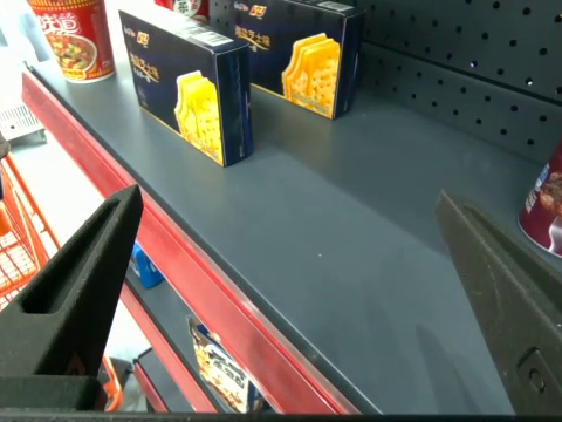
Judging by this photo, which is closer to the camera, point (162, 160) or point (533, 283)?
point (533, 283)

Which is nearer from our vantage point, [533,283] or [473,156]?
[533,283]

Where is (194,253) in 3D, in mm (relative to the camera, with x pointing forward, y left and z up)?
(273, 62, -31)

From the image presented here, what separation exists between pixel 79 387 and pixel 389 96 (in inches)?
17.12

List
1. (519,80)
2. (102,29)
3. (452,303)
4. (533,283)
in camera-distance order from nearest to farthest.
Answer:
(533,283) < (452,303) < (519,80) < (102,29)

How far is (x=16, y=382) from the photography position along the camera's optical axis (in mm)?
59

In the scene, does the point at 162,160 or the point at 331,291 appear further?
the point at 162,160

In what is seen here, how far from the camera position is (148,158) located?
34.4 centimetres

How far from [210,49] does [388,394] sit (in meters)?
0.261

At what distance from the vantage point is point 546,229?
0.854 ft

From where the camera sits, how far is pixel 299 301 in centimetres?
23.9

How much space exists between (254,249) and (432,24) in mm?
281

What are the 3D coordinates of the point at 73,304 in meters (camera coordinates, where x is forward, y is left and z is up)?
(0.076, 0.042, -0.019)

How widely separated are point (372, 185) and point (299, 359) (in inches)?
6.36

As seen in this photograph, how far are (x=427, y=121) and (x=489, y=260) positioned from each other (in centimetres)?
32.2

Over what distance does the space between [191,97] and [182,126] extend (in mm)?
52

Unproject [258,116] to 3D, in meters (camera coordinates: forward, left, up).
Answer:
(0.398, 0.024, 0.098)

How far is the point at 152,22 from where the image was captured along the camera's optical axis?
342mm

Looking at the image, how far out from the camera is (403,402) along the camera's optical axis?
19.7 centimetres

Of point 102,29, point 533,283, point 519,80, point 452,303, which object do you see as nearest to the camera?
point 533,283

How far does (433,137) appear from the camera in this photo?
36.8 centimetres

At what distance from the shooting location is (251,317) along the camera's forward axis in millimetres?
238

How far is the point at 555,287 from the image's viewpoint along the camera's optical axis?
0.087m
